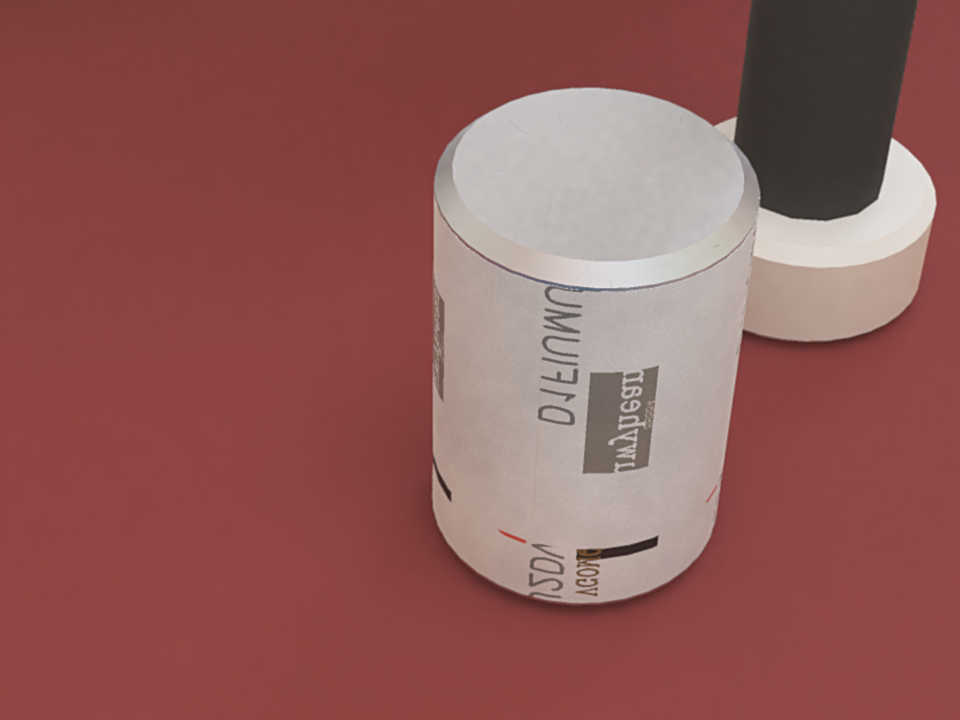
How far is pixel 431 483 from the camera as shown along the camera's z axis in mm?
531

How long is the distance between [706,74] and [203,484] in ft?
0.818

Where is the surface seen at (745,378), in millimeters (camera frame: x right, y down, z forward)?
(75, 5, 565)

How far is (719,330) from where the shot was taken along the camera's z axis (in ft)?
1.481

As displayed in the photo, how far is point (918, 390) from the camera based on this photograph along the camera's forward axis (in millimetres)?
562

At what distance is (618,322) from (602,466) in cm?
4.4

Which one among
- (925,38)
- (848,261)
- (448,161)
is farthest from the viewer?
(925,38)

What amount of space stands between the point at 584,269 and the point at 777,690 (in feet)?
0.403

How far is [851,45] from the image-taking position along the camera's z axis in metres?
0.524

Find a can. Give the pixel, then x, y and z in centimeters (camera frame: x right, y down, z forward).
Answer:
[586, 340], at (2.3, -0.4, 43.7)

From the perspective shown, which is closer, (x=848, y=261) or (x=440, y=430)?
(x=440, y=430)

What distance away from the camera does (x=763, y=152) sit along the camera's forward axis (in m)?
0.555

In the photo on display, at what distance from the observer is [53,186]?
0.625 meters

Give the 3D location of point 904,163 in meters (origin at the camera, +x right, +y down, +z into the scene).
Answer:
(0.124, -0.057, 0.584)

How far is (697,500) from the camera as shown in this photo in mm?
488

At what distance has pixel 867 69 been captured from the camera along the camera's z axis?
530mm

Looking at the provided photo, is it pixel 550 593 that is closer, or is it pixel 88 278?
pixel 550 593

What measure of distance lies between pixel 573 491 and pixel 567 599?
0.124 ft
